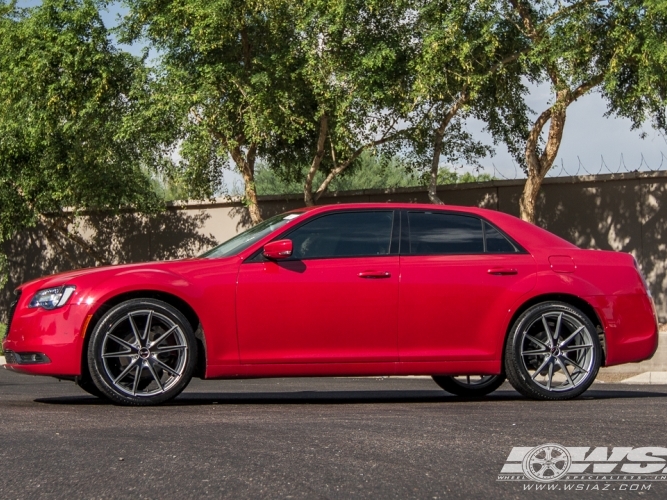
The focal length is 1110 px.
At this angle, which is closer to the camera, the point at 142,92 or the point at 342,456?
the point at 342,456

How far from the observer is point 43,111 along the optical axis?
21.9 meters

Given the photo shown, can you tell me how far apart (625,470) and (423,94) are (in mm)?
13287

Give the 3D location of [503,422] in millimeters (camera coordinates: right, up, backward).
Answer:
(1059, -1075, -6948)

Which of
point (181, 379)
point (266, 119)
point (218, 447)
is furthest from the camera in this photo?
point (266, 119)

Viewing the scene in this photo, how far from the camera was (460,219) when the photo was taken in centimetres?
910

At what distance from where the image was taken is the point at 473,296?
8.68 meters

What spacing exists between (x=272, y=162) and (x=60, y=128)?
4354 millimetres

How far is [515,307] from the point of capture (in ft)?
28.6

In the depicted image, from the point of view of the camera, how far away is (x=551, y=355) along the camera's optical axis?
8.76m

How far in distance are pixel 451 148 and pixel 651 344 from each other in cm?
1344

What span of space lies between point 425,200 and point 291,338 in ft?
46.9

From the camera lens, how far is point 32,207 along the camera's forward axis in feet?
77.8

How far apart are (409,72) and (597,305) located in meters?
11.1

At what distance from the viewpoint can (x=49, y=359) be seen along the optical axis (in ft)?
26.5

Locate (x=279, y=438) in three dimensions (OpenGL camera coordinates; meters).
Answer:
(-0.30, -1.03, -6.10)

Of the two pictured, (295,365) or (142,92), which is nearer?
(295,365)

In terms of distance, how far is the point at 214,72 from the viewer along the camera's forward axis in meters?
19.5

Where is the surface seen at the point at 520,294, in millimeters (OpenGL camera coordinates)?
(1465, -349, -8738)

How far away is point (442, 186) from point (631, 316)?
12728 millimetres

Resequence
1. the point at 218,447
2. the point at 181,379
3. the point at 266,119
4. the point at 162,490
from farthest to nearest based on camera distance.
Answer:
1. the point at 266,119
2. the point at 181,379
3. the point at 218,447
4. the point at 162,490

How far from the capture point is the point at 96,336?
803 cm

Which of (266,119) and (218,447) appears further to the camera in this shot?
(266,119)
